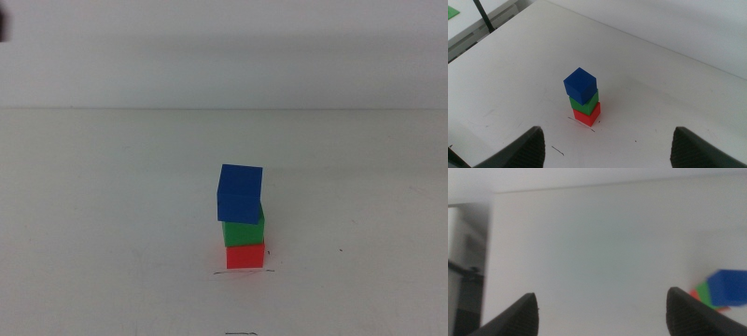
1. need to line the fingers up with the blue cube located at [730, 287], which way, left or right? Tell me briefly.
Going by the photo, right.
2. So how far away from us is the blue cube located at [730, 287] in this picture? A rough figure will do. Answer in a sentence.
I'd estimate 32 cm.
